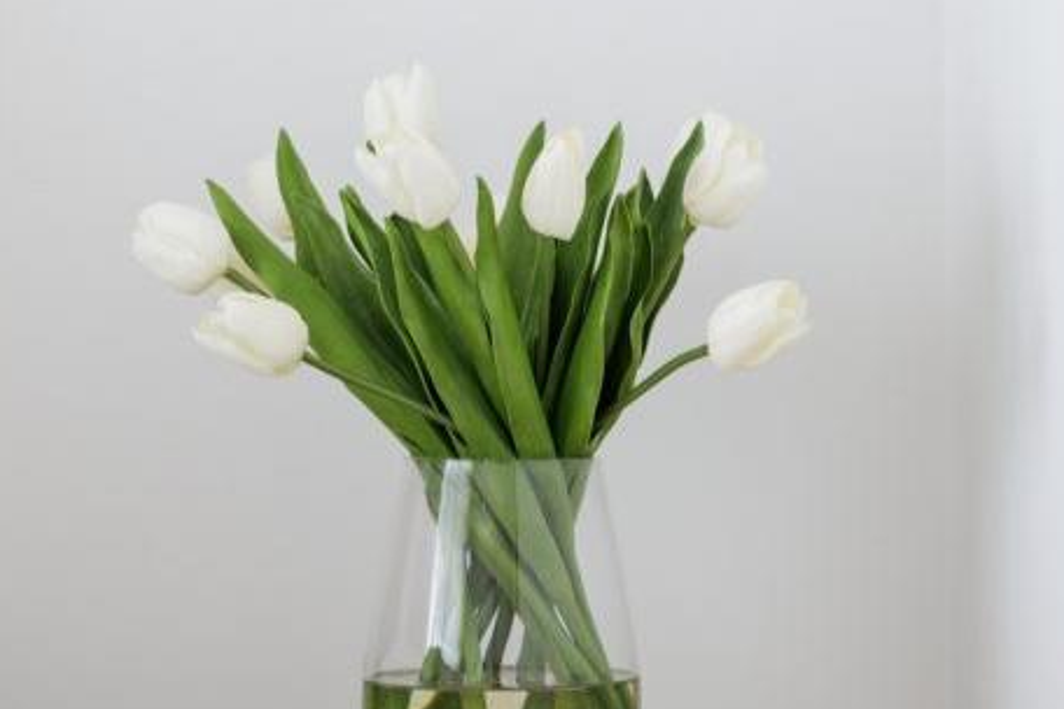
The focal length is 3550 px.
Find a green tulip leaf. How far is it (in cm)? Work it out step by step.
Location: (507, 339)
Edge pixels: (477, 183), (535, 455)
Size in pixels = sqrt((535 - 477)^2 + (455 - 183)^2) = 278 px
Physical size: about 16.4 cm
Depth = focal length * physical size / size in pixels = 3550 * 16.4 / 278 = 209.4 cm
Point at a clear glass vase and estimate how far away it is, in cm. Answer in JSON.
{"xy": [502, 623], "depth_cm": 207.2}
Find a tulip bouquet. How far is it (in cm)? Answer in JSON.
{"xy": [484, 381], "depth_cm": 209.9}
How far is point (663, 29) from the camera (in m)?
2.427
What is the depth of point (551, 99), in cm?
243.0
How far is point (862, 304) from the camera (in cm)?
240.2
